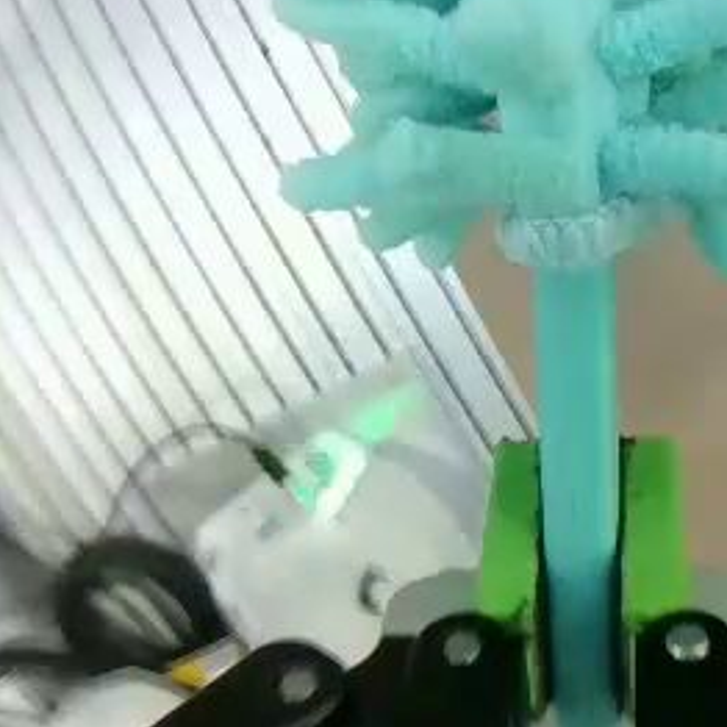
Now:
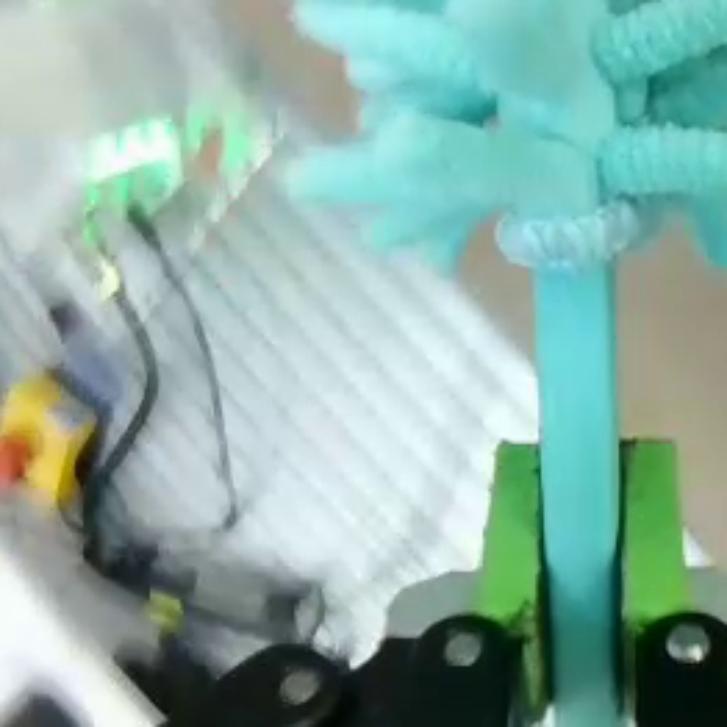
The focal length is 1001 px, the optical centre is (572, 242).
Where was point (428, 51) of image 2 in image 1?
moved
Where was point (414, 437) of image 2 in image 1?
out of view
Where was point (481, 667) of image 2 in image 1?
on the gripper
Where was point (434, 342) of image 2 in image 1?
out of view
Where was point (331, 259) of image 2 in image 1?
out of view
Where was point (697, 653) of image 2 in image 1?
on the gripper
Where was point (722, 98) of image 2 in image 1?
moved
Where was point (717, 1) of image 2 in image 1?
moved
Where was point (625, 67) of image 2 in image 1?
moved
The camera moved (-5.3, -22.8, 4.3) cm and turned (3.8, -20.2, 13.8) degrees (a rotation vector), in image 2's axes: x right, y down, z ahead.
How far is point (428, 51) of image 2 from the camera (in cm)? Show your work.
In image 1: it moved, so can't triangulate
Estimated depth ≈ 10.4 cm
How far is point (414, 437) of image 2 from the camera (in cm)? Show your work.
In image 1: out of view, so can't triangulate
Estimated depth ≈ 67.3 cm
